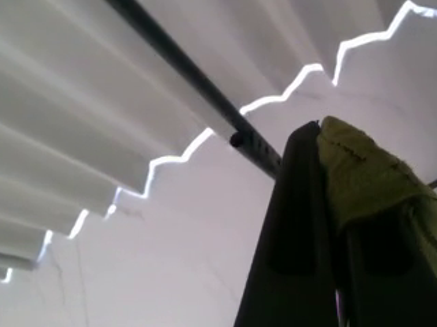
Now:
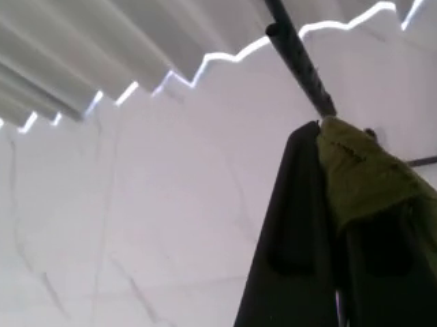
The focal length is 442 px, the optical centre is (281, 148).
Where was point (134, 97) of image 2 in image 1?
[87, 225]
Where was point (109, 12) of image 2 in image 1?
[41, 152]
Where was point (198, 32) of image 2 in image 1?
[137, 143]
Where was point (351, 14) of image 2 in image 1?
[282, 85]
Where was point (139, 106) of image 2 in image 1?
[95, 233]
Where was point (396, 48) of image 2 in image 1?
[335, 102]
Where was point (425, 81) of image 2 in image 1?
[372, 126]
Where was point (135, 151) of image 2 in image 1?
[105, 284]
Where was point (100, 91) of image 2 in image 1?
[49, 231]
